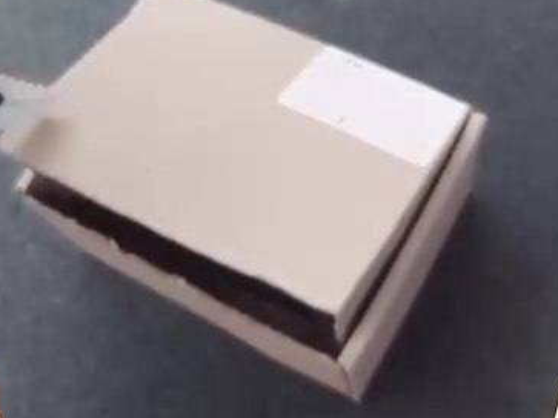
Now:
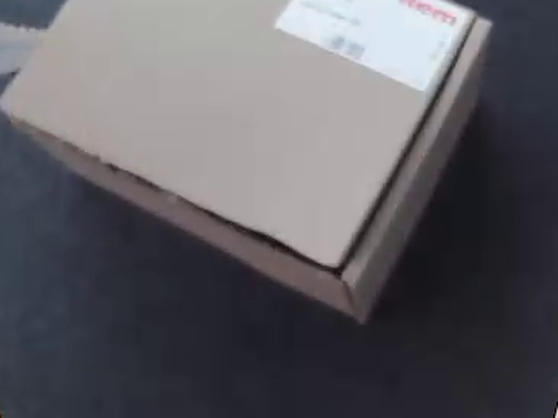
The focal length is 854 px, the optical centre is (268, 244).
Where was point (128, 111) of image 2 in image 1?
[137, 195]
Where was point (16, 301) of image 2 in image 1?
[23, 371]
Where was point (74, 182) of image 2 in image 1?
[82, 258]
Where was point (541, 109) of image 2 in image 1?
[535, 196]
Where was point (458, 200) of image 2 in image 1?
[452, 284]
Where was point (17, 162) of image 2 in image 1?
[27, 236]
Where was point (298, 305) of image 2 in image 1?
[296, 383]
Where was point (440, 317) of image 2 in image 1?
[432, 396]
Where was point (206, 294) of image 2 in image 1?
[208, 370]
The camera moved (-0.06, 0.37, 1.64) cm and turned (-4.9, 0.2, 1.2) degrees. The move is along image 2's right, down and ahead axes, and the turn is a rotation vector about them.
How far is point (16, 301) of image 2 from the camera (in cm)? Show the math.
In image 1: (23, 371)
Lens distortion: too large to triangulate
Estimated depth ≈ 42.5 cm
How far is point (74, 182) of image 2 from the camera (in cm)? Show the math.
In image 1: (82, 258)
Lens distortion: small
Without the rotation = (82, 258) rotated by (4.9, -0.2, -1.2) degrees = (78, 189)
Parallax in y = 189 - 182 = 7 px, too small to triangulate
Estimated depth ≈ 43.6 cm
